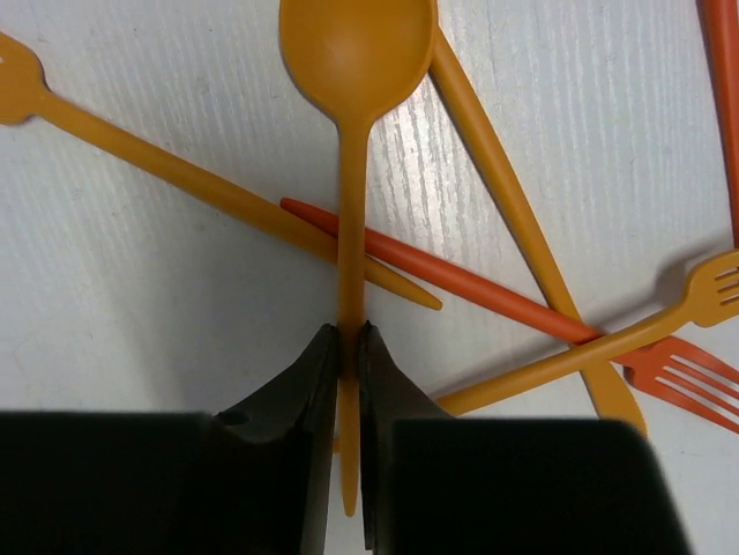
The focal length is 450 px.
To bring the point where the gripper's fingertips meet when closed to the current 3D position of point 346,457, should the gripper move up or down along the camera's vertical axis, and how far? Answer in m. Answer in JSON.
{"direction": "down", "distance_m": 0.043}

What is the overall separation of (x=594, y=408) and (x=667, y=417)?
0.030 m

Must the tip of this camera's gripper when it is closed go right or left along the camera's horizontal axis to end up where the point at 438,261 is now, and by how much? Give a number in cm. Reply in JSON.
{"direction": "right", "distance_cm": 2.8}

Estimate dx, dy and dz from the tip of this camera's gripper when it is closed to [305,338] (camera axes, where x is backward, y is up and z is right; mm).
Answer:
(0, -1, -15)

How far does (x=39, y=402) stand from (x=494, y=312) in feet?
0.511

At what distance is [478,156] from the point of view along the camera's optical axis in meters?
0.136

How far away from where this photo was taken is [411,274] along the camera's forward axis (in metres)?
0.145

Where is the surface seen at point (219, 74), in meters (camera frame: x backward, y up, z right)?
(-0.127, 0.059, -0.042)

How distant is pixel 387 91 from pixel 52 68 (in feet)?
0.305

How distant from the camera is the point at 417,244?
0.144 m

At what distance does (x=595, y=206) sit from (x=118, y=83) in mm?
147

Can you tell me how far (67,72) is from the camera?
12.4 cm

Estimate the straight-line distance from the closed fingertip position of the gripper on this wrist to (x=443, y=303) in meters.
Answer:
0.032

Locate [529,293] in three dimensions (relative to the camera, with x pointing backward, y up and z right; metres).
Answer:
(-0.151, -0.003, 0.053)

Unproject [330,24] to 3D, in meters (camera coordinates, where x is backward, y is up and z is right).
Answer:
(-0.119, 0.069, -0.010)

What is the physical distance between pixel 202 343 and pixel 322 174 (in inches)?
2.66

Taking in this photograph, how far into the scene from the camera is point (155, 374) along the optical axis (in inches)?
5.90

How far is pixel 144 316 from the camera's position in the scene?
0.144m

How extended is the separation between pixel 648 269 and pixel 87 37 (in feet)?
0.605

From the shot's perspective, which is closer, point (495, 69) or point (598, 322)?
point (495, 69)

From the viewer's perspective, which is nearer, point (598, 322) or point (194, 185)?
point (194, 185)

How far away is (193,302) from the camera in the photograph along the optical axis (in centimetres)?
14.4

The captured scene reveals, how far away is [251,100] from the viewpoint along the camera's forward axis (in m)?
0.129

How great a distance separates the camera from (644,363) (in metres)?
0.157
